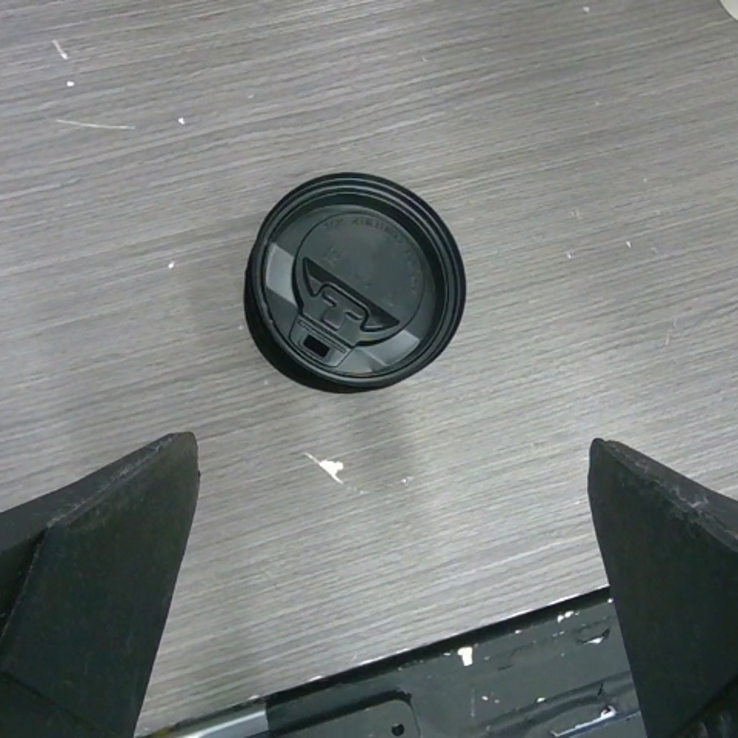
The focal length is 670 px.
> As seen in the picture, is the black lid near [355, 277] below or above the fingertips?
above
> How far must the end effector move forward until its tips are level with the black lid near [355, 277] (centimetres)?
approx. 13.7cm
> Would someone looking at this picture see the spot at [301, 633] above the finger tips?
no
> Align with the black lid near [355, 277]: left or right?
left
